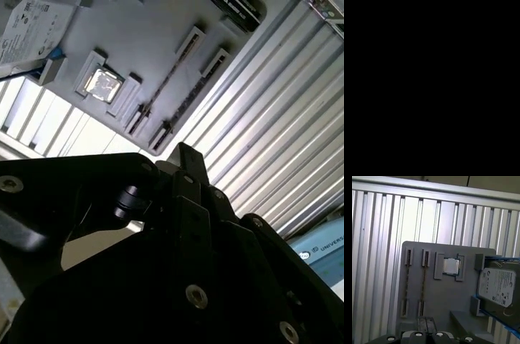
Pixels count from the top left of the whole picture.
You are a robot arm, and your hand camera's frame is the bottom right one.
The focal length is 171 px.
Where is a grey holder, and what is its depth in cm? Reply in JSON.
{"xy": [447, 293], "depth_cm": 37.0}
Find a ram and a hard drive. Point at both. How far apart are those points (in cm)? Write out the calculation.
Ram: pixel (423, 285), depth: about 36.3 cm
Hard drive: pixel (505, 288), depth: about 27.1 cm
Difference across the image: about 12.6 cm
Depth difference = 36.3 - 27.1 = 9.2 cm
Total distance = sqrt(difference across the image^2 + depth difference^2) = sqrt(12.6^2 + 9.2^2) = 15.6 cm
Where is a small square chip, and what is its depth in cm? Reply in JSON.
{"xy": [451, 267], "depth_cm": 35.8}
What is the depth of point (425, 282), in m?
0.366
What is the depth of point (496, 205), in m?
0.368
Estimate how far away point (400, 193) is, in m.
0.360
